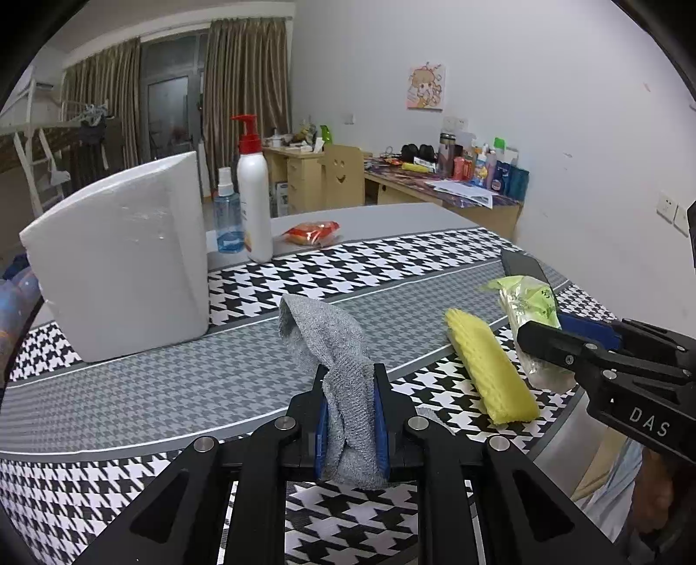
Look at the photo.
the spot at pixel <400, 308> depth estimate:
28.4 cm
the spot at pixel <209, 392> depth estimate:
18.5 cm
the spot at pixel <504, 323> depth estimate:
27.2 cm
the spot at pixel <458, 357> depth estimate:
23.0 cm
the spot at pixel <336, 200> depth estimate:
126.2 cm
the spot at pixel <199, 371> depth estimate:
19.9 cm
